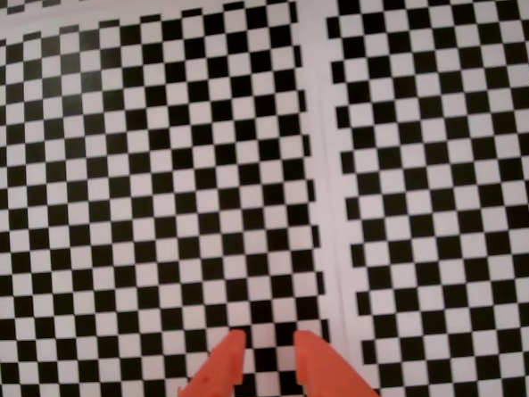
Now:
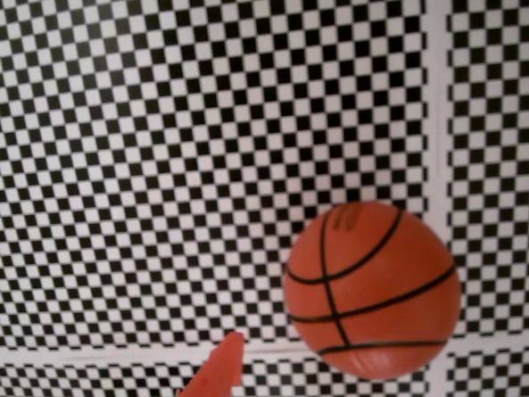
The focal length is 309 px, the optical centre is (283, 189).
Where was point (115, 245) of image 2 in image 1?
out of view
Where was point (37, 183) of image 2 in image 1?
out of view
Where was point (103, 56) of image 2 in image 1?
out of view
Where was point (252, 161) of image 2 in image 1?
out of view
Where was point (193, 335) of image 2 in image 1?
out of view
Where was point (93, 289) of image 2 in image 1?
out of view
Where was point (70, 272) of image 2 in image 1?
out of view
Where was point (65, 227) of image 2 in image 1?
out of view
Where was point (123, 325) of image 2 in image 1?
out of view
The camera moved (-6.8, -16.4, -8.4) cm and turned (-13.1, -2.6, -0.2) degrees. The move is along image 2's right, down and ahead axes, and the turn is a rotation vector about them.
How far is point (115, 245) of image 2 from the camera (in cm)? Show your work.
Same point in image 1: out of view, so can't triangulate
Depth ≈ 16.2 cm
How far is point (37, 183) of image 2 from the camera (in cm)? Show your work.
Same point in image 1: out of view, so can't triangulate
Depth ≈ 15.8 cm
